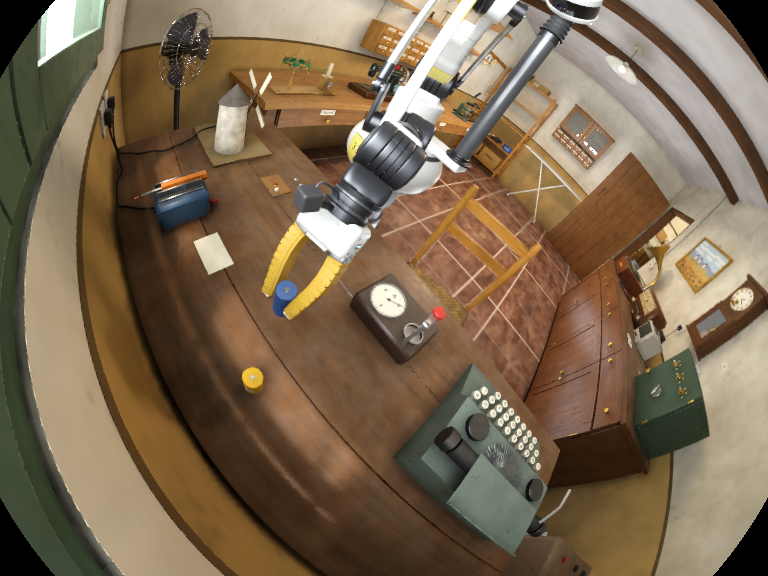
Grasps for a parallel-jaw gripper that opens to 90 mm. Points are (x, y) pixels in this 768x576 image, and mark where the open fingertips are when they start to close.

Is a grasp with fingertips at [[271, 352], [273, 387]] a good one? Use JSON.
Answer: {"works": false, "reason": "misses"}

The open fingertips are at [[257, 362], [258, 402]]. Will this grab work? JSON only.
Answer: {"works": true}

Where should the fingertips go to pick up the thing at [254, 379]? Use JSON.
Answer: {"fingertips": [[237, 383], [269, 380]]}

